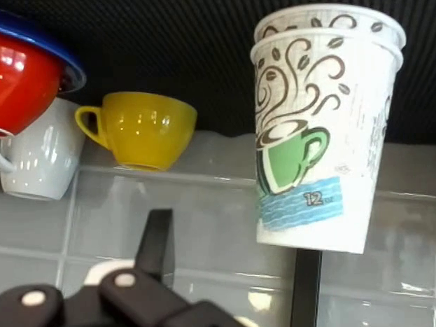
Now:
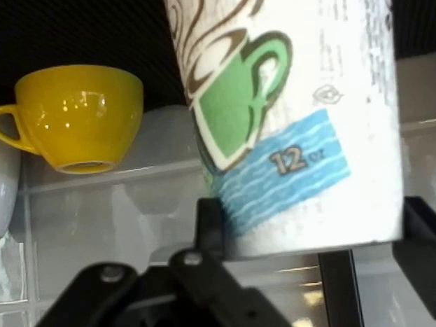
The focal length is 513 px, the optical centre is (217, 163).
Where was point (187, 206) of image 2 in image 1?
[202, 210]
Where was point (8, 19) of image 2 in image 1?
[131, 63]
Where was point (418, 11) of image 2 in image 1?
[407, 119]
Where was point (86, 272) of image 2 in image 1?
on the gripper
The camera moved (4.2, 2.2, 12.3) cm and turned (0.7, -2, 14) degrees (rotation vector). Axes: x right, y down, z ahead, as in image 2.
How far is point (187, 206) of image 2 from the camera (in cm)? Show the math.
In image 1: (202, 210)
Lens distortion: small
With the camera's turn undone = (202, 210) rotated by (-0.7, 2, -14) degrees = (232, 216)
Shift in x = 232 - 187 = 45 px
Pixels from centre = 232 - 217 = 15 px
Depth = (focal length * move right - pixels from centre * move ahead) / shift = (513 * 4.2 - 15 * 12.3) / 45 = (2154.6 - 184.5) / 45 = 1970.1 / 45 = 43.8 cm
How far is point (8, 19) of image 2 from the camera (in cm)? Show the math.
In image 1: (131, 63)
Lens distortion: small
With the camera's turn undone = (131, 63) rotated by (-0.7, 2, -14) degrees = (129, 91)
Shift in x = 129 - 8 = 121 px
Pixels from centre = 129 - 217 = -88 px
Depth = (focal length * move right - pixels from centre * move ahead) / shift = (513 * 4.2 - (-88) * 12.3) / 121 = (2154.6 - (-1082.4)) / 121 = 3237 / 121 = 26.8 cm
